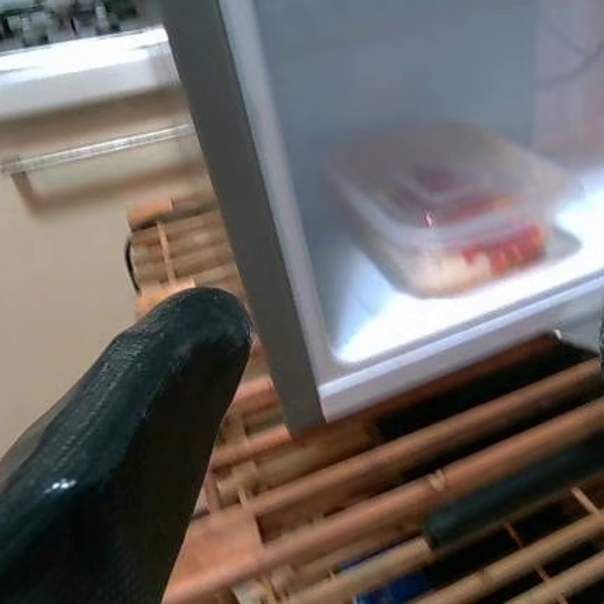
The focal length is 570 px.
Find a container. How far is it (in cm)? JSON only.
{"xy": [453, 205], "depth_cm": 39.6}
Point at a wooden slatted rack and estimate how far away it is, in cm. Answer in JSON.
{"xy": [312, 515], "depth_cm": 29.6}
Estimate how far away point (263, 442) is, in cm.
33.1
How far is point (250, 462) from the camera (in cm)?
33.0
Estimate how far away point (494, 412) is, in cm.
33.8
